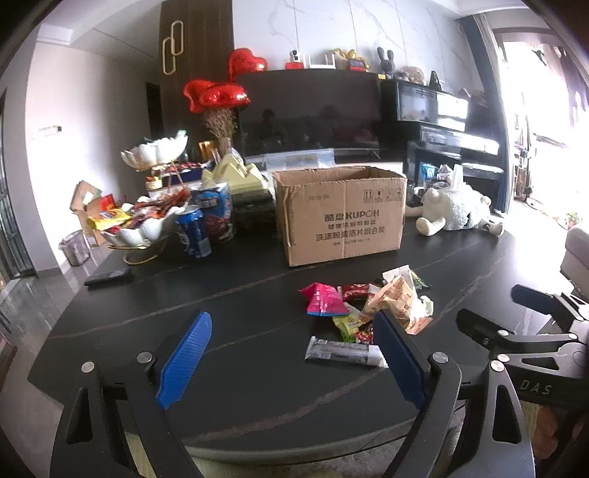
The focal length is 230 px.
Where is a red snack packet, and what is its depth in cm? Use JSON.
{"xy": [326, 302], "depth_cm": 29.6}
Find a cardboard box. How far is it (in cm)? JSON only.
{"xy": [336, 213], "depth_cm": 37.1}
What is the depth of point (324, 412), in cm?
18.9
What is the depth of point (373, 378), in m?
0.22
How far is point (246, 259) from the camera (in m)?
0.46
